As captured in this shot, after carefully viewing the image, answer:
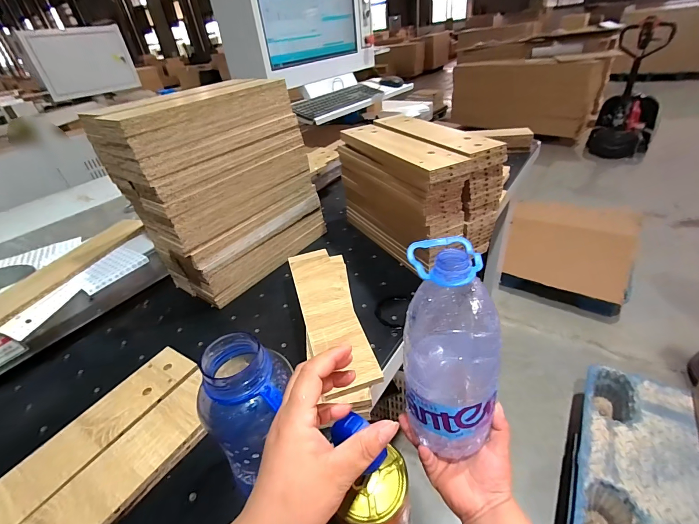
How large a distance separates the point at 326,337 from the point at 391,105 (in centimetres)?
141.1

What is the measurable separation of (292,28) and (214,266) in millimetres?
964

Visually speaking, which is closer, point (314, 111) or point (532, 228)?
point (314, 111)

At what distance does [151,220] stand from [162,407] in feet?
1.20

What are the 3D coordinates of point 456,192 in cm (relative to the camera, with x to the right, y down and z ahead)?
(20.4, -13.3, 62.9)

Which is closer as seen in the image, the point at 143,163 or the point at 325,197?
the point at 143,163

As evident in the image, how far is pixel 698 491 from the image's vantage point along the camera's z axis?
3.132 ft

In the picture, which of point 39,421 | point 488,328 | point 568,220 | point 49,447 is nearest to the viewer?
point 488,328

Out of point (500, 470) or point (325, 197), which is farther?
point (325, 197)

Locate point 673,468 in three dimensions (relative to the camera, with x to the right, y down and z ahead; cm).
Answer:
(98.7, 62.7, 100.2)

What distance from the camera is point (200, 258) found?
2.208 feet

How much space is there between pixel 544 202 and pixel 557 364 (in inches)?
40.58

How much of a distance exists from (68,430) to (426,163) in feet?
2.35

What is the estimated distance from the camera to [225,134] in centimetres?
65.9

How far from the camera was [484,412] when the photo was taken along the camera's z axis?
342 millimetres

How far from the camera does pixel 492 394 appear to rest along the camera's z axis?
1.121 feet

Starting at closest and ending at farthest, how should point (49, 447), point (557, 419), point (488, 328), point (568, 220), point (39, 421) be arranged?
point (488, 328), point (49, 447), point (39, 421), point (557, 419), point (568, 220)

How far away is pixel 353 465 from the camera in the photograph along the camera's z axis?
22.0 centimetres

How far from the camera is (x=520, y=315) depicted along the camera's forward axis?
1.88m

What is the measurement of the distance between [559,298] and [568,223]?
0.45m

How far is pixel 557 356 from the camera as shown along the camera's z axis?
58.87 inches

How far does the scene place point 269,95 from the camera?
0.72 metres

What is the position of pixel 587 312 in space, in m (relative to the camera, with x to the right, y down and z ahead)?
(1.262, 0.265, 1.747)
